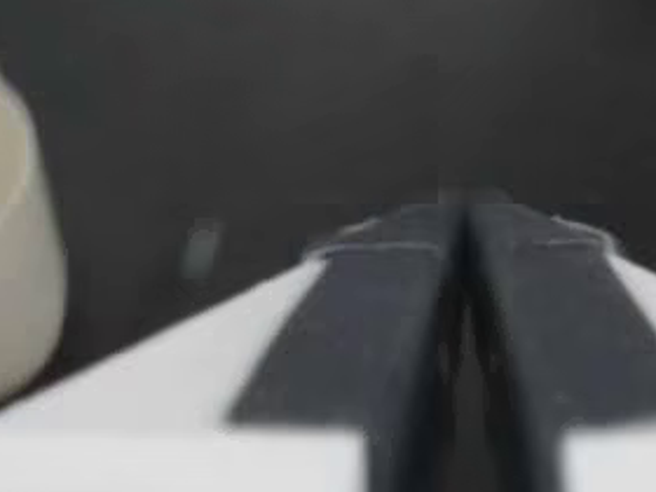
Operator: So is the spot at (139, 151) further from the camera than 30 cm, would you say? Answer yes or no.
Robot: Yes.
